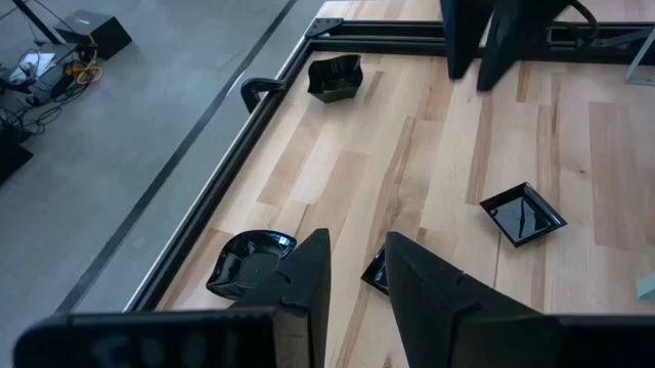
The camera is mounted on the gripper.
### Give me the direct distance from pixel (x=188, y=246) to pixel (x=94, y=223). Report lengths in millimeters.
1599 mm

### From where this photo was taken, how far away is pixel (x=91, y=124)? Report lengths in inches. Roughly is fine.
86 in

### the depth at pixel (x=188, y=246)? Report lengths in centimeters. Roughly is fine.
43 cm

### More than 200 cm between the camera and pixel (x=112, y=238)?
no

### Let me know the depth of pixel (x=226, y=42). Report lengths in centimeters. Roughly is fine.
245 cm

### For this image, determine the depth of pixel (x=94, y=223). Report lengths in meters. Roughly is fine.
1.67 m

